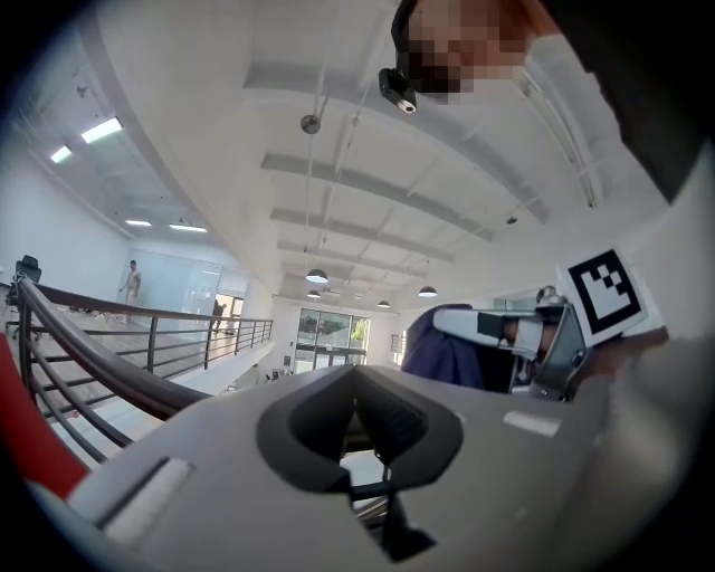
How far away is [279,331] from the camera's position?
21.053ft

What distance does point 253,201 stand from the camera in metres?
2.715

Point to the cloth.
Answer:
(441, 346)

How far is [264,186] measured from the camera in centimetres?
287.1

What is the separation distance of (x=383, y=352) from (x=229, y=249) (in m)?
6.655

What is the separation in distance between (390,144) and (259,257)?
3727mm

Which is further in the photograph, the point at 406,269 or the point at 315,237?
the point at 406,269

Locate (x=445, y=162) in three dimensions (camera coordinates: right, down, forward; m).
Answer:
(1.414, -1.946, 2.148)

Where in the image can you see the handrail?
[105, 361]

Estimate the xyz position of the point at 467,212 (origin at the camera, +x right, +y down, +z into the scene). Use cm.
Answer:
(238.2, -155.6, 306.8)

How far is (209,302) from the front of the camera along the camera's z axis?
3936 millimetres

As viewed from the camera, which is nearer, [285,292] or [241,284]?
[241,284]

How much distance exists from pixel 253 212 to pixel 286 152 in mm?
1300

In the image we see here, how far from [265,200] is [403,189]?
9.419 ft

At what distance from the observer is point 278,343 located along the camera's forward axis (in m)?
6.306

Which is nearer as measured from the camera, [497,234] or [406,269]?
[497,234]

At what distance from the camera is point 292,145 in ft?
7.138

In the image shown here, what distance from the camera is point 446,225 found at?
145.00 inches

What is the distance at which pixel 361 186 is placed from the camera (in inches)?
110.58
